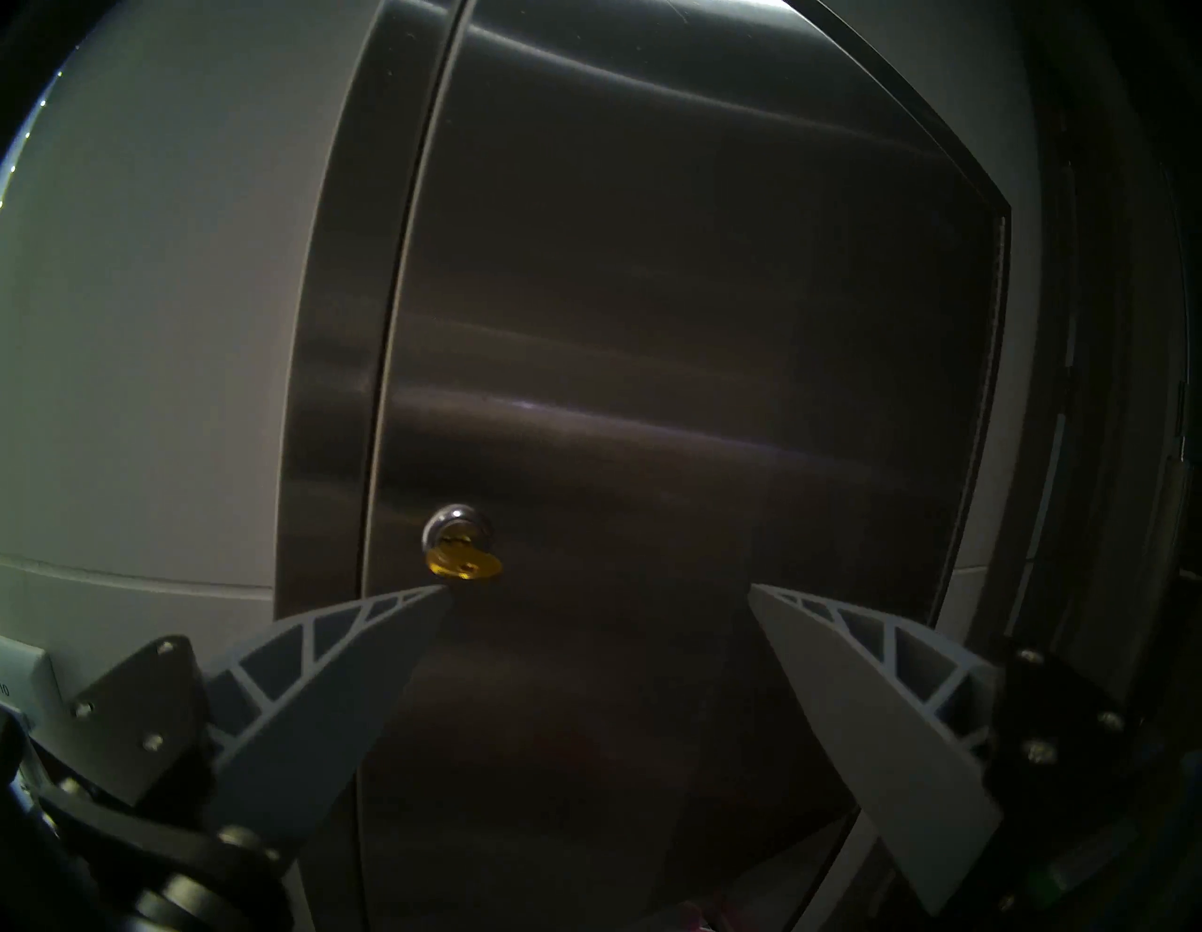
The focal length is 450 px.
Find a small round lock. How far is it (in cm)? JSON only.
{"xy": [458, 524], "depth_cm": 14.5}
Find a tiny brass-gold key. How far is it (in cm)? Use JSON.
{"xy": [464, 563], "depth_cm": 13.9}
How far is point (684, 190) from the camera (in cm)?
16.2
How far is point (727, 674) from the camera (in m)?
0.23
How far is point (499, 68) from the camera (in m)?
0.12
